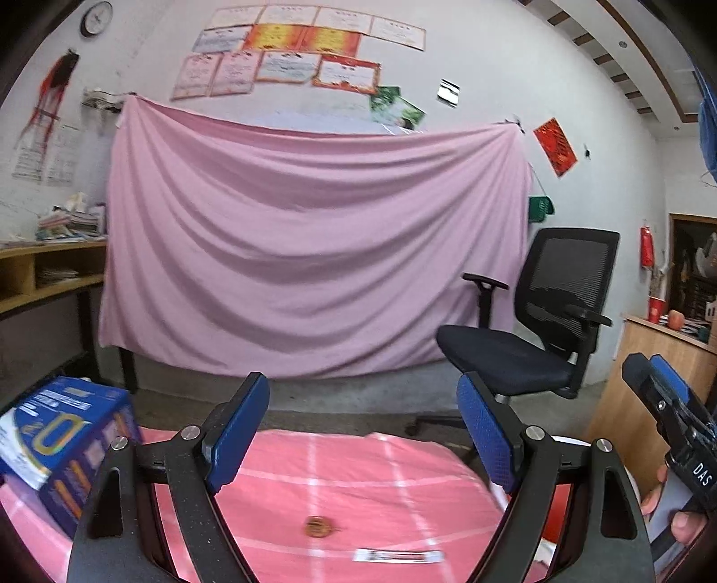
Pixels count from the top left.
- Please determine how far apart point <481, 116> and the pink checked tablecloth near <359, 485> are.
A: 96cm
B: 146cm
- B: 146cm
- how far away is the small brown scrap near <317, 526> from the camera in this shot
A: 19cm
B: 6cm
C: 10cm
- A: 19cm
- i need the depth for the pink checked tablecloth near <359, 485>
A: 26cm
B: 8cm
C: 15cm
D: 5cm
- A: 26cm
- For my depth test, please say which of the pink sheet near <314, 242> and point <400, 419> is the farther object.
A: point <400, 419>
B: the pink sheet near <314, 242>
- A: point <400, 419>
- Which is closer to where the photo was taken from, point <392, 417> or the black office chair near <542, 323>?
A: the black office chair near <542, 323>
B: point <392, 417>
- A: the black office chair near <542, 323>
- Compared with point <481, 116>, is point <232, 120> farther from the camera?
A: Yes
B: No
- B: No
